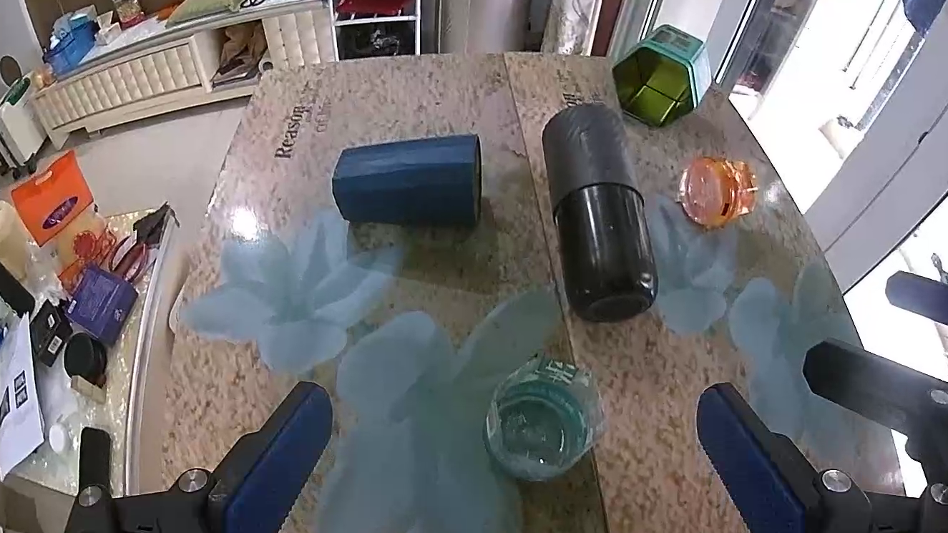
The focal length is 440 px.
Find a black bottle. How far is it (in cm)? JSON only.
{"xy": [595, 200], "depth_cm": 32.1}
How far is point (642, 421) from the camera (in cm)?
30.1
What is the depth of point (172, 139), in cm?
136.6
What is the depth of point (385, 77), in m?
0.488
